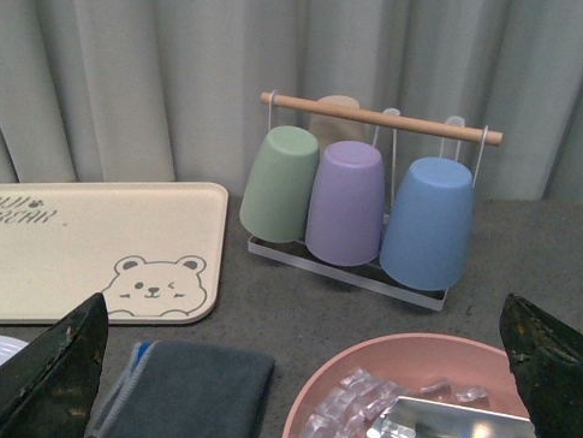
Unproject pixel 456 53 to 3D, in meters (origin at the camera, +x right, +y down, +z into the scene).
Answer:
(0.202, -0.204, 0.595)

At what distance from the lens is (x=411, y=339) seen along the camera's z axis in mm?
339

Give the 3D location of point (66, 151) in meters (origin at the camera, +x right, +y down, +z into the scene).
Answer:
(-0.318, -0.096, 0.651)

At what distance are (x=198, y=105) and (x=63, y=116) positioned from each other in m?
0.19

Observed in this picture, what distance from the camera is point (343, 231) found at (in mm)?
454

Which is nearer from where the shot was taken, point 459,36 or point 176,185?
point 459,36

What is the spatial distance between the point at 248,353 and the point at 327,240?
0.423 ft

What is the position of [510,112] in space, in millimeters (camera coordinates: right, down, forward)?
(296, -145, 663)

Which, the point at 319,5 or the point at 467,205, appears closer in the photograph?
the point at 467,205

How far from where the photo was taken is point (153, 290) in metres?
0.51

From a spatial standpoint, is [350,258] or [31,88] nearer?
[350,258]

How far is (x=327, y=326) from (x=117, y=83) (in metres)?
0.38

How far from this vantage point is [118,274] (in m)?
0.53

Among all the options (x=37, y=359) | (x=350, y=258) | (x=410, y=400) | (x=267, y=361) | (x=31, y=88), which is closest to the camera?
(x=37, y=359)

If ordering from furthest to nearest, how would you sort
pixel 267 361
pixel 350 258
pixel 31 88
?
pixel 31 88
pixel 350 258
pixel 267 361

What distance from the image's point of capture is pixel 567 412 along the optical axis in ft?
0.28

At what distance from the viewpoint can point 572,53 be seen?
1.935ft

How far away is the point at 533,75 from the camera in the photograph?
2.046 ft

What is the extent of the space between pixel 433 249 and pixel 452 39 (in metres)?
0.31

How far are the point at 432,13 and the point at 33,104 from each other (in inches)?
20.44

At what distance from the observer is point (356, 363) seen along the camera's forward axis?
32.9cm

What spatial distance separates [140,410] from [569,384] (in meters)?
0.35

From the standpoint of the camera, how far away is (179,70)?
23.40 inches
